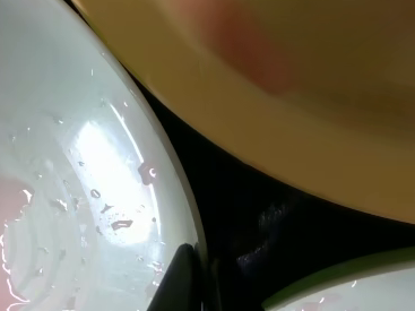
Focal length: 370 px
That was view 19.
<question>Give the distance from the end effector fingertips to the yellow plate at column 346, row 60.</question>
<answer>approximately 6.5 cm</answer>
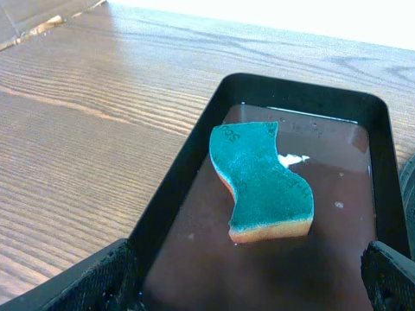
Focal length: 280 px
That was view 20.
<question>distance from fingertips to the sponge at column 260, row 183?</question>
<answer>approximately 14.5 cm</answer>
